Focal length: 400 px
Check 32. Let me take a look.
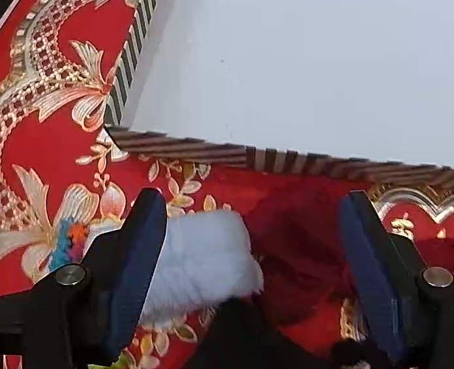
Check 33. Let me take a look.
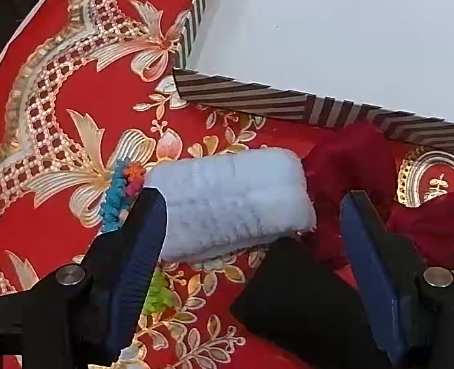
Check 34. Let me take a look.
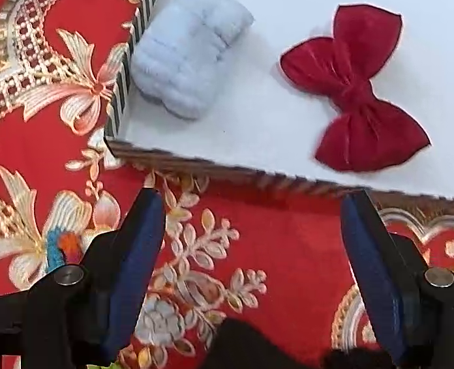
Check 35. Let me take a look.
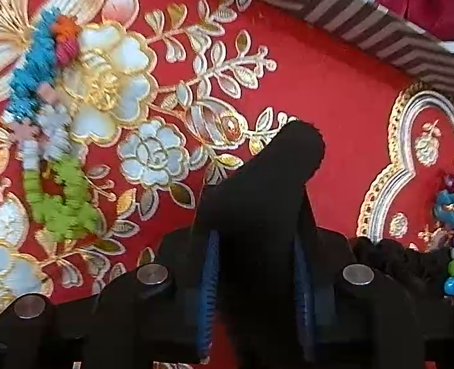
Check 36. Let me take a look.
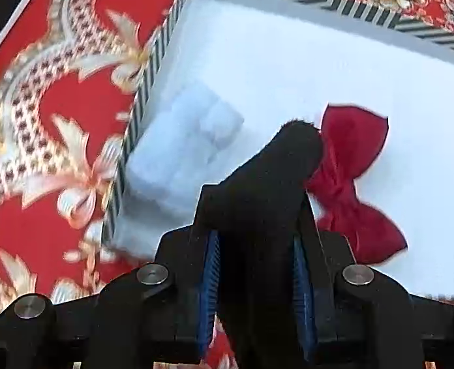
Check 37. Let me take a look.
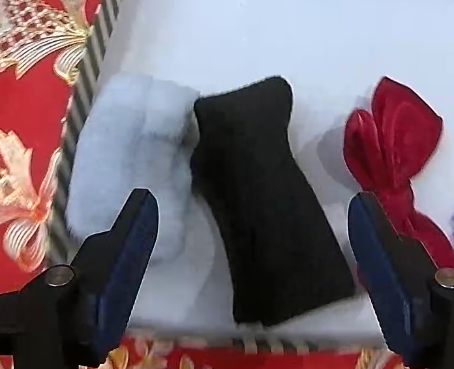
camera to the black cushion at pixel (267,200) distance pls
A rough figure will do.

16cm

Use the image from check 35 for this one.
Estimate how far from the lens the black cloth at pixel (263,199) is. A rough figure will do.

11cm

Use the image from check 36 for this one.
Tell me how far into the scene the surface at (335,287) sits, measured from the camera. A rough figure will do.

8cm

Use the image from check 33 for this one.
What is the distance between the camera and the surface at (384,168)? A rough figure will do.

20cm

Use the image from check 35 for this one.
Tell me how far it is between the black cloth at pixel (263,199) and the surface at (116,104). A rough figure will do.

8cm

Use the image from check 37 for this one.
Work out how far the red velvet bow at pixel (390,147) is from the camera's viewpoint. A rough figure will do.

18cm

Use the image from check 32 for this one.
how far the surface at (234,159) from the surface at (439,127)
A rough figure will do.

14cm

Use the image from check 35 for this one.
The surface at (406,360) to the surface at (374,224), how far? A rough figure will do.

13cm

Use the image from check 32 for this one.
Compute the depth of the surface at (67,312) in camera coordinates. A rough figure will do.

7cm

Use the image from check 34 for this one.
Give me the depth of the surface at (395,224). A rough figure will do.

23cm

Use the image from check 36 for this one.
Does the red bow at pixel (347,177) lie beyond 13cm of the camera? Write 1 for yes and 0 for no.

1

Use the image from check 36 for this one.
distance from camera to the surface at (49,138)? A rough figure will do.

26cm

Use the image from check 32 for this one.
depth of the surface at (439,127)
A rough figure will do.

23cm

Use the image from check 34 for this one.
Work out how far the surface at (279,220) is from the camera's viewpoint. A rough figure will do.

23cm

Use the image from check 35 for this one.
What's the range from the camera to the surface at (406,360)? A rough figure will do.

6cm

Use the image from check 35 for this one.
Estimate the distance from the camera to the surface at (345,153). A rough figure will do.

18cm

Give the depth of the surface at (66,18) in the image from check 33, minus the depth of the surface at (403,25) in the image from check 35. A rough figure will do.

13cm

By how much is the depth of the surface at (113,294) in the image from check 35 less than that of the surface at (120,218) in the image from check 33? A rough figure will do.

14cm

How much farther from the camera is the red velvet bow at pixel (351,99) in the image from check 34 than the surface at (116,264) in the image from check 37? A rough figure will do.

14cm

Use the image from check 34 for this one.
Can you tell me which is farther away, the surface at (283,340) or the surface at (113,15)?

the surface at (113,15)

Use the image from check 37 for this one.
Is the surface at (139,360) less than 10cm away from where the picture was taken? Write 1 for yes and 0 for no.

0

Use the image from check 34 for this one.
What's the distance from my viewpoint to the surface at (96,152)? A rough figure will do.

23cm

